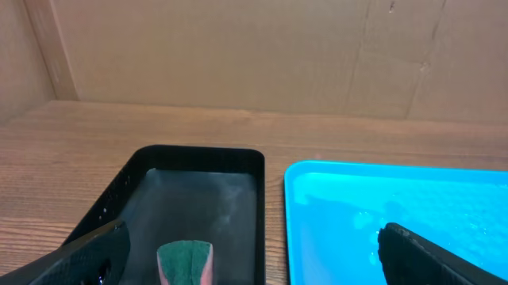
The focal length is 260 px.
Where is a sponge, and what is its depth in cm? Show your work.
Location: (184, 256)
Edges: (158, 262), (212, 262)
Size in pixels = 212 - 158 = 54 px
Physical size ≈ 4.9 cm
Depth = focal length × physical size / size in pixels = 260 × 4.9 / 54 = 23.6 cm
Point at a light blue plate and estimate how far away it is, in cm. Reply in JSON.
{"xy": [346, 197], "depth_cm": 35.9}
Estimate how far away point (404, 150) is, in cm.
48.2
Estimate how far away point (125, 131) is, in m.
0.512
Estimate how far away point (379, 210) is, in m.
0.338
